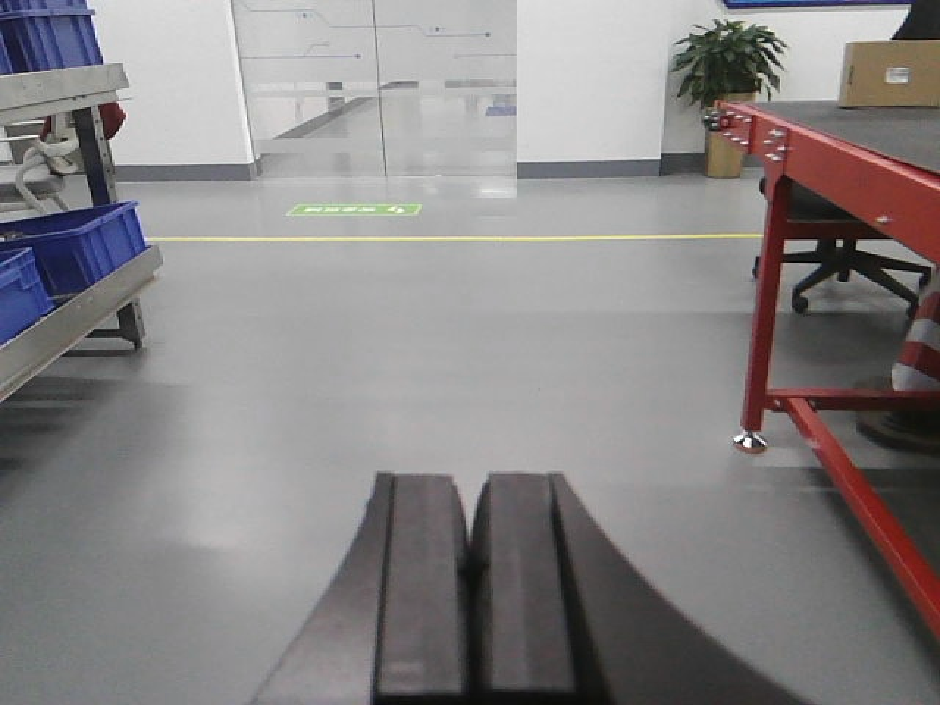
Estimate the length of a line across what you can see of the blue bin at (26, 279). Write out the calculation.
Physical span ≈ 19.5 cm
Edge pixels: (26, 248), (26, 328)
Span in pixels = 328 - 248 = 80 px
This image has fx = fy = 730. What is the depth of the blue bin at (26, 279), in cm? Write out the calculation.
Depth = focal length × physical span / span in pixels = 730 × 19.5 / 80 = 177.9 cm
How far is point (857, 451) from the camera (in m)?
1.794
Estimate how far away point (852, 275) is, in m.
2.967
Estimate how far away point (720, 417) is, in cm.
195.8
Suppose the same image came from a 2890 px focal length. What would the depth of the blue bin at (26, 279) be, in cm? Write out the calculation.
Depth = focal length × physical span / span in pixels = 2890 × 19.5 / 80 = 704.4 cm
